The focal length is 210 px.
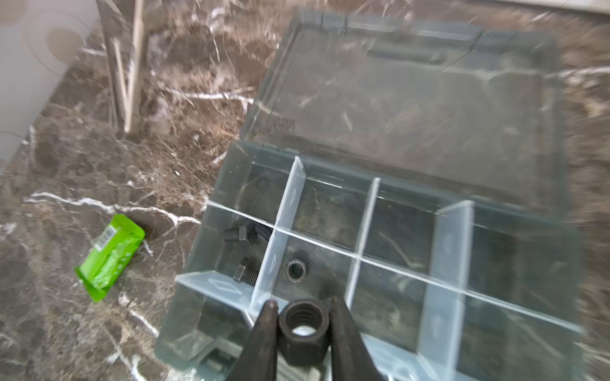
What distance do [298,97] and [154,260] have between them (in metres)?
0.26

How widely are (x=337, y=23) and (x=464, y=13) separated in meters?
0.16

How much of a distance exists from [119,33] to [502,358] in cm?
63.5

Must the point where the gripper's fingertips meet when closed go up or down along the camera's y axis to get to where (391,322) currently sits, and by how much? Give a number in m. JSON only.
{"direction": "down", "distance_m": 0.068}

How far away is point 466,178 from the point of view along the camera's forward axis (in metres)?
0.22

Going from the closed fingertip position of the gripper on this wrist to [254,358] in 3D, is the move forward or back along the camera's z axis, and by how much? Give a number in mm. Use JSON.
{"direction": "back", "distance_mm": 32}

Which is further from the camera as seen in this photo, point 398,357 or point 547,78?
point 547,78

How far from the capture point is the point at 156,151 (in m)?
0.29

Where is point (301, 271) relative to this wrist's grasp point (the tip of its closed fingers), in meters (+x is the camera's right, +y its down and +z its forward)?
(-0.002, 0.031, 0.130)

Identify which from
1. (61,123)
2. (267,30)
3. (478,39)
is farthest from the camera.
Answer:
(61,123)

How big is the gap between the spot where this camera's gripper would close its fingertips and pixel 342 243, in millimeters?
137

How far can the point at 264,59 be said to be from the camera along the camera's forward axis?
29.9 cm

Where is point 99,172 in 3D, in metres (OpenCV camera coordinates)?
(-0.288, -0.021, 0.300)

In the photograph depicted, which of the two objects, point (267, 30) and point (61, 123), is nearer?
point (267, 30)

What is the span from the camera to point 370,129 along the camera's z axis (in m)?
0.25

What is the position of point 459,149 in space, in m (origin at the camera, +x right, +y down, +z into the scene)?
(0.165, -0.039, 0.229)

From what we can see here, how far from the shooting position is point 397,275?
210mm

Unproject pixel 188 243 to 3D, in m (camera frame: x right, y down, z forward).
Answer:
(-0.138, 0.061, 0.255)

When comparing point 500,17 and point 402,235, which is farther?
point 500,17

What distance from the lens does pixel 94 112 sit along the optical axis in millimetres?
328

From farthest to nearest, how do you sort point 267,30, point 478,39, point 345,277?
point 267,30 → point 478,39 → point 345,277

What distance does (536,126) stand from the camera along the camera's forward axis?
0.728 feet

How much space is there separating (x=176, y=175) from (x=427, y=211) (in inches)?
11.79

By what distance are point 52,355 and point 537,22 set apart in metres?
0.68

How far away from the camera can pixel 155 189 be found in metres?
0.28

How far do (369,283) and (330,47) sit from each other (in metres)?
0.28

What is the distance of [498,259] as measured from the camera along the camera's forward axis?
199mm
